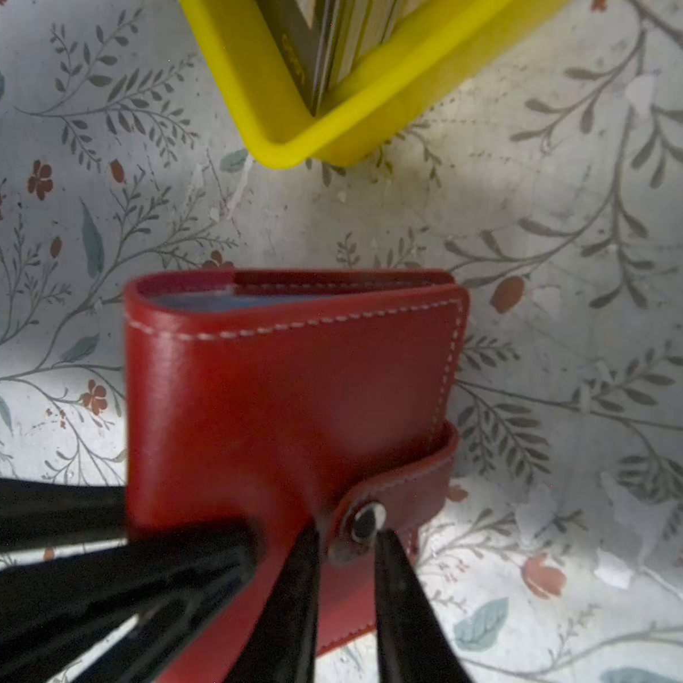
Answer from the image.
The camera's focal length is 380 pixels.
Hit the yellow tray seen at (x=448, y=38) sideways toward the nearest side edge of the frame. Which way is that, left or right? right
Would a gripper starting at the left edge of the image have more or less risk of hitting the yellow tray seen at (x=448, y=38) than one at the right edge? less
